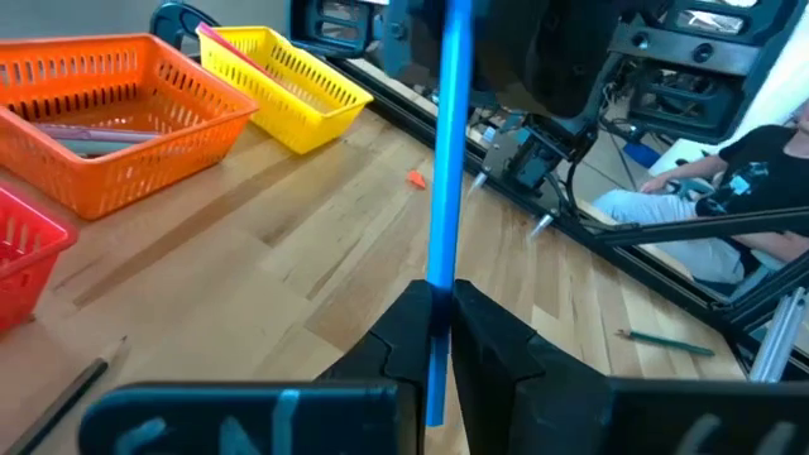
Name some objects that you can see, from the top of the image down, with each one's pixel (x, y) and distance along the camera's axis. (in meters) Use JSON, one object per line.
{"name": "orange plastic basket", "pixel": [130, 81], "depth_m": 0.330}
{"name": "yellow plastic basket", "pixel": [296, 120], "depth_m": 0.383}
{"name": "purple pen", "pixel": [57, 132], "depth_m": 0.267}
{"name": "red plastic basket", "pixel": [30, 242], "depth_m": 0.180}
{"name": "black pencil", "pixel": [57, 407], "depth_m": 0.174}

